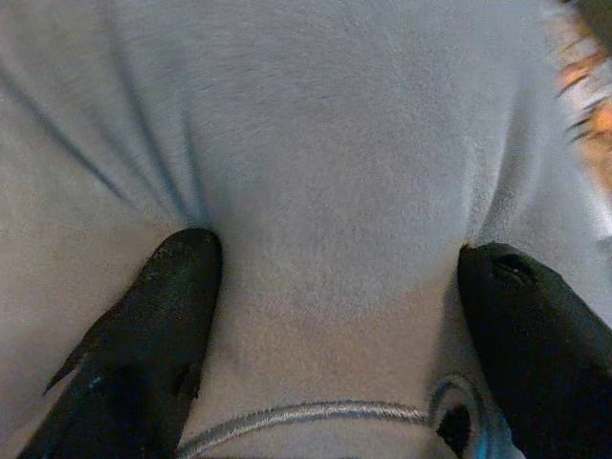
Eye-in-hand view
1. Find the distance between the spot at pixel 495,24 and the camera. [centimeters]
10.1 cm.
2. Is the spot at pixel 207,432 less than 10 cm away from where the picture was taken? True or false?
True.
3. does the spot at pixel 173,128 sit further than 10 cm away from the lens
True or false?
False.
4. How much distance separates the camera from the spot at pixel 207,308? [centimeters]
8.2 cm.
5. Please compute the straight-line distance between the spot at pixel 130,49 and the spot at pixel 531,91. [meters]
0.102 m.
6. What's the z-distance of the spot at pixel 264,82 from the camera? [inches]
3.3 in.
